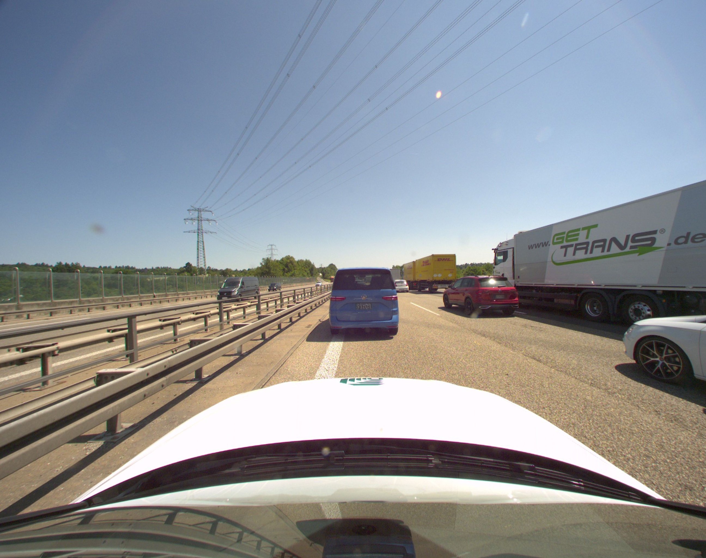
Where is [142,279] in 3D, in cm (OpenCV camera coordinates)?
(-2392, 19, 2925)

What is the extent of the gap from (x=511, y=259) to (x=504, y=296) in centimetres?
422

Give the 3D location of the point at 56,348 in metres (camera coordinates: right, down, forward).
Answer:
(-4.42, 1.03, 3.88)

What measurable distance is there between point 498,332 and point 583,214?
5.55m

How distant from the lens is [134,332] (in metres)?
5.40

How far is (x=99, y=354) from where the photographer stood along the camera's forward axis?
6222 millimetres

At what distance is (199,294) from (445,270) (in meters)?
33.2

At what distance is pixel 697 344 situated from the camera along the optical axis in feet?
11.1

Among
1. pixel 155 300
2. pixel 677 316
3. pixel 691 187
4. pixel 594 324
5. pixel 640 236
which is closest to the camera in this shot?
pixel 677 316

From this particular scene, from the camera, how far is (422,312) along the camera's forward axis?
11875 millimetres

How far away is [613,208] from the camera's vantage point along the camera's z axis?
8.08 metres

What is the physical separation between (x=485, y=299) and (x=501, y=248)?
564cm

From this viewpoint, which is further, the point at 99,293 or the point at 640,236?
the point at 99,293

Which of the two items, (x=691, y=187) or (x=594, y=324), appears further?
(x=594, y=324)

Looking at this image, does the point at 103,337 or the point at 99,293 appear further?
the point at 99,293

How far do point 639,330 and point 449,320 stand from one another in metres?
5.61

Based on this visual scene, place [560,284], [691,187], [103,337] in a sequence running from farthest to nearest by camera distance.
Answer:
[560,284], [691,187], [103,337]

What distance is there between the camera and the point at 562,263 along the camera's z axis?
10072mm

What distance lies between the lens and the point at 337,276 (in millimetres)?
7032

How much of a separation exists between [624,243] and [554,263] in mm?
2718

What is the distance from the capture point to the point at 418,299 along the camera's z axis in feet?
63.9

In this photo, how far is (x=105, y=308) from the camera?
80.7ft

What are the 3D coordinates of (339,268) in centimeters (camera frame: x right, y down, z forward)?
(-51, -24, 728)
